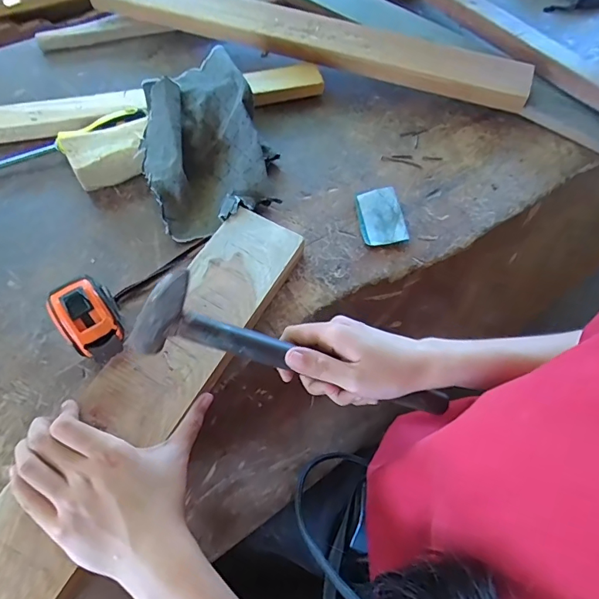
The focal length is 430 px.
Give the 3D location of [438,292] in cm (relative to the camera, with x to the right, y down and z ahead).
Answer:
(15.4, -0.8, 47.8)

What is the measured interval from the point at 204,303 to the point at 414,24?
54.0 centimetres

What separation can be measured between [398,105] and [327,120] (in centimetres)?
10.3

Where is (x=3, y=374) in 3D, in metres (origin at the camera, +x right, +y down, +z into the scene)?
(-0.260, 0.066, 0.378)

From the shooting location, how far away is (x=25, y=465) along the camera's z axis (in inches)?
11.53

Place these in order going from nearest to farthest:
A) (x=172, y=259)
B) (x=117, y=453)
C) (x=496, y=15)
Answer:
(x=117, y=453) < (x=172, y=259) < (x=496, y=15)

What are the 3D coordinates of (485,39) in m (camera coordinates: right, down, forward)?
(0.254, -0.356, 0.591)

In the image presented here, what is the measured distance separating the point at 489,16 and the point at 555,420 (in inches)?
24.13

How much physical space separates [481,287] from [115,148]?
437 mm

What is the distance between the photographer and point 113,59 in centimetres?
58.9

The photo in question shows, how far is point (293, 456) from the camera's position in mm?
457

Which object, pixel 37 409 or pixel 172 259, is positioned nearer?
pixel 37 409

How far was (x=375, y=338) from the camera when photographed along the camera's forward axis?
1.113 feet

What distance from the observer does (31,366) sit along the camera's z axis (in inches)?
15.07

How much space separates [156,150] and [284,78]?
0.215m

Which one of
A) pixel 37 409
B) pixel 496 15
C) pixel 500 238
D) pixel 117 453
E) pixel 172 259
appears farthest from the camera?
pixel 496 15

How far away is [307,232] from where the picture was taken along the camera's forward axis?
0.467m

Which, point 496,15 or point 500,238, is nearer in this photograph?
point 500,238

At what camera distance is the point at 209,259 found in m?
0.413

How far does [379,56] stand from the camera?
0.540m

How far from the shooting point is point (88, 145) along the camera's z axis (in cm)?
45.6

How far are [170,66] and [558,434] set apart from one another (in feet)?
1.997

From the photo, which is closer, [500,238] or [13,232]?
[13,232]
